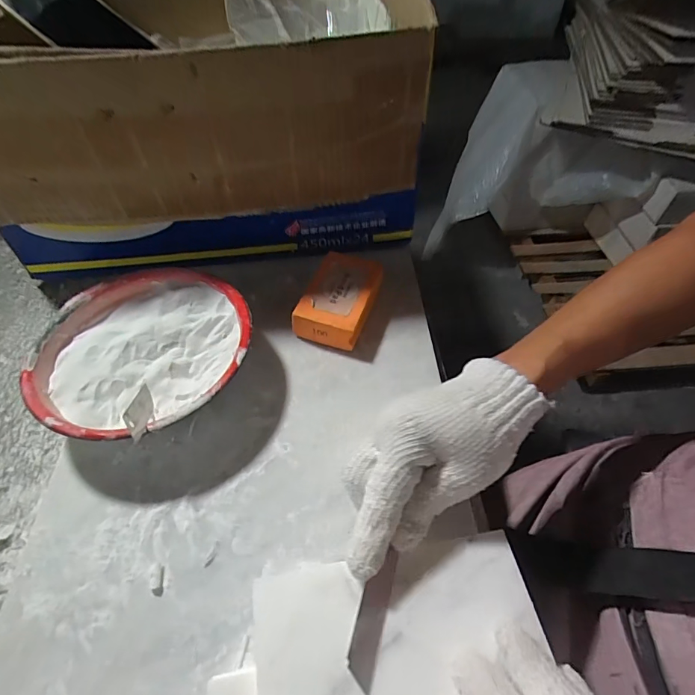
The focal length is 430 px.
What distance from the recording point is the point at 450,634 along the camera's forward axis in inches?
9.06

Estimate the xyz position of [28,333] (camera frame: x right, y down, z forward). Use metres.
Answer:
(-0.314, -0.014, 0.423)

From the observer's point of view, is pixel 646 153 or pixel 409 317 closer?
pixel 409 317

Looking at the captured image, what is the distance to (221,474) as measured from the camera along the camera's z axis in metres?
0.319

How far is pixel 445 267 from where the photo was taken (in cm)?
154.9

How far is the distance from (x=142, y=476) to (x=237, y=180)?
26.0 cm

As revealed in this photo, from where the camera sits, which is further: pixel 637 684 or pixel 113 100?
pixel 113 100

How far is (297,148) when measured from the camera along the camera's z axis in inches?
14.66

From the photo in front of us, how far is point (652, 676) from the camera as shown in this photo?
235mm

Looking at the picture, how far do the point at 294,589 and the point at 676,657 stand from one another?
0.206 m

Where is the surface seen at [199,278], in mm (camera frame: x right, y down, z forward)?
(-134, -62, 388)

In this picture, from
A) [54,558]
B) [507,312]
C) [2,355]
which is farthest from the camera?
[507,312]

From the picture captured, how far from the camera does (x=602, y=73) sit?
3.218 feet

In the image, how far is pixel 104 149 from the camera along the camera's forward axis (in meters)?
0.350

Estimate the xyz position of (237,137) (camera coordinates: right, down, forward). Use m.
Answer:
(-0.091, -0.174, 0.356)

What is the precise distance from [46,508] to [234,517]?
0.134m

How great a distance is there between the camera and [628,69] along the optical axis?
95.7 cm

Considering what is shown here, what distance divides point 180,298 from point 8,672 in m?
0.269

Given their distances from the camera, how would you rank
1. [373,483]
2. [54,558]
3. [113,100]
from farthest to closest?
[113,100], [54,558], [373,483]

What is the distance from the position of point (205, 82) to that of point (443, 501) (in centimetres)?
33.9

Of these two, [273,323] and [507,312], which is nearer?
[273,323]

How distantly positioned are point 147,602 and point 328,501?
12.7cm

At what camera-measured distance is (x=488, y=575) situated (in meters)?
0.250
